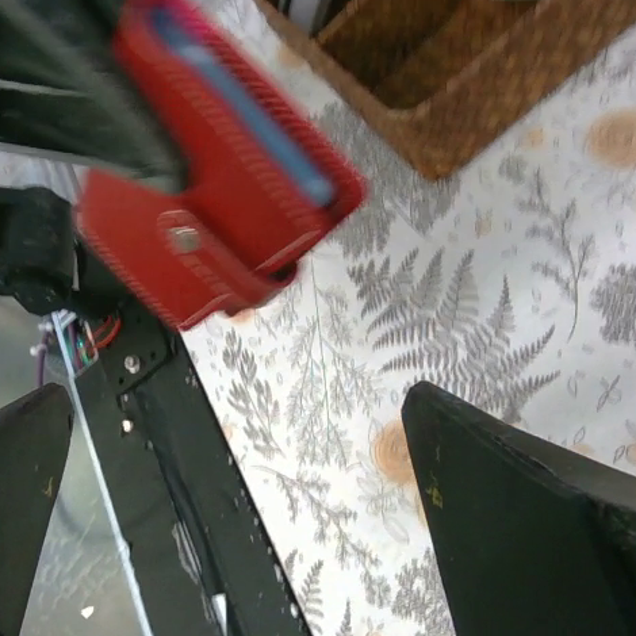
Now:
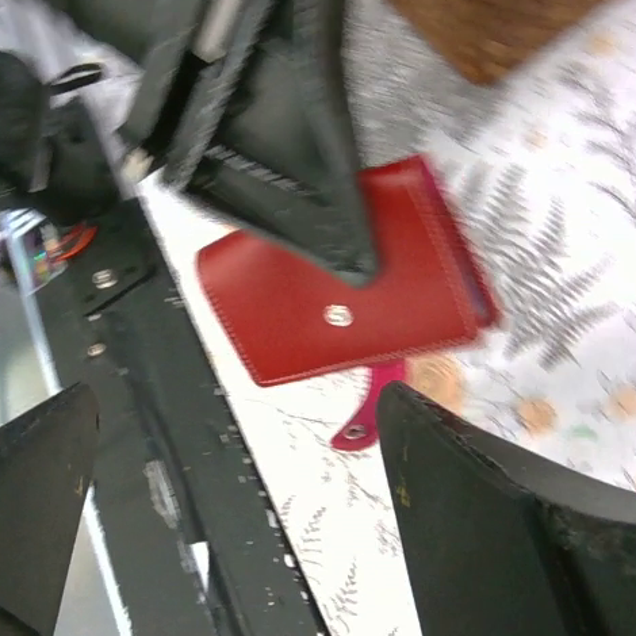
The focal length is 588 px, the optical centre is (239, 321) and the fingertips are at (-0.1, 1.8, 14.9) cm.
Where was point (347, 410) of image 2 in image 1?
[336, 473]
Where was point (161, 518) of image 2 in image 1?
[187, 574]
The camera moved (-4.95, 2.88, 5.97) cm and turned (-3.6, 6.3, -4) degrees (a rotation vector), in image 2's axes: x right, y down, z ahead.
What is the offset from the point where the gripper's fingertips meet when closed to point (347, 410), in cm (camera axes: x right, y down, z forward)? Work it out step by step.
Match in image 1: (336, 473)
Lens distortion: small
Corrected for the turn = (336, 473) rotated by (3.6, -6.3, 4) degrees = (260, 437)
Parallax in x = 260 − 347 = -87 px
Pixels from centre = 260 − 239 = 21 px
Depth = (focal length × move right − pixels from centre × move ahead) ÷ parallax = (588 × (-4.95) − 21 × 5.97) ÷ (-87) = (-2910.6 − 125.37) ÷ (-87) = -3035.97 ÷ (-87) = 34.9 cm
Right of the camera = (x − centre x) × depth ÷ focal length = (347 − 239) × 34.9 ÷ 588 = 6.4 cm
Down from the camera = (y − centre y) × depth ÷ focal length = (410 − 321) × 34.9 ÷ 588 = 5.3 cm
From the fingertips = (right, down, depth) − fingertips = (6.4, 5.3, 34.9) − (-0.1, 1.8, 14.9) = (6.5, 3.5, 20.0) cm
Between the fingers? no
